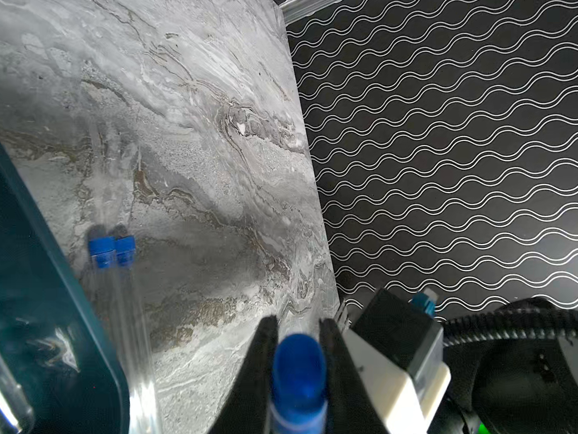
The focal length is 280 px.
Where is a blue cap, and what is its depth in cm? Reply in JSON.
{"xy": [300, 366], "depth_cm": 6.8}
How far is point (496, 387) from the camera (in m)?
0.165
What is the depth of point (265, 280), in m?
0.410
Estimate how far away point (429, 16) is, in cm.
63.1
